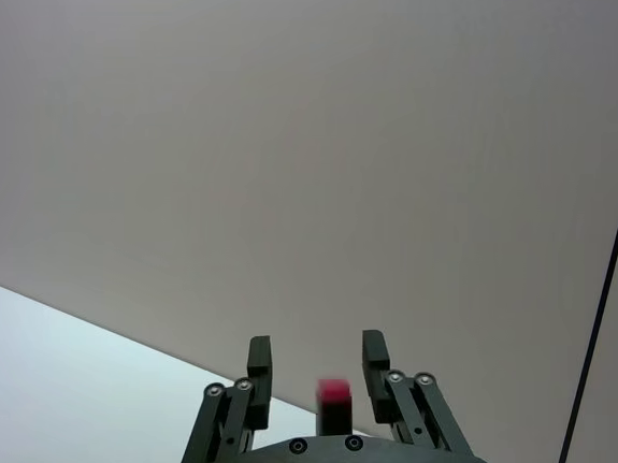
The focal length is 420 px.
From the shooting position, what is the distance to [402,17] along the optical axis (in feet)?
1.14

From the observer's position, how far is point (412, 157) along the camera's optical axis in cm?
35.7

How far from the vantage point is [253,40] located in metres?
0.41

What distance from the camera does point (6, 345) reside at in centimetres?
47.7

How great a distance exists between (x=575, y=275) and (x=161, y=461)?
35.6cm

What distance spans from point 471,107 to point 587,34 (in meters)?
0.09

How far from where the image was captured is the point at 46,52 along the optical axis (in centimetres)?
54.0

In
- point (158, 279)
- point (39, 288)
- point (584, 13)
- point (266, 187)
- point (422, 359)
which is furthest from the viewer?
point (39, 288)

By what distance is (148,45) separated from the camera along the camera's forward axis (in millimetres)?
469

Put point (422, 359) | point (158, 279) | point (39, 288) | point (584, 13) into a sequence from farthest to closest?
1. point (39, 288)
2. point (158, 279)
3. point (422, 359)
4. point (584, 13)

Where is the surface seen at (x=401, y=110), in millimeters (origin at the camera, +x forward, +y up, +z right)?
(356, 103, 78)

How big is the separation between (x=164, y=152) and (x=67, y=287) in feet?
0.87

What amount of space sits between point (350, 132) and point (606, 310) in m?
0.24

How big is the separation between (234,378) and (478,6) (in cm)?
43.0

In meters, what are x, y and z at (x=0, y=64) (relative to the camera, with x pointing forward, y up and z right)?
(0.587, 0.236, -0.436)

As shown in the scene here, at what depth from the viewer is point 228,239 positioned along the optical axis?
1.499ft

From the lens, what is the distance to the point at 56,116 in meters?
0.55

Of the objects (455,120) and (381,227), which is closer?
(455,120)

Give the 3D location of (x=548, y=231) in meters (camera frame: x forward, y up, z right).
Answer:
(0.318, 0.000, 0.181)

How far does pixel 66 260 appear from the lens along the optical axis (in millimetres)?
582

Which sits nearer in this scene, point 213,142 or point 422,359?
point 422,359

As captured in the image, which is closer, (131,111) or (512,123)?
(512,123)

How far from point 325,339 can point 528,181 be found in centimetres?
23.1
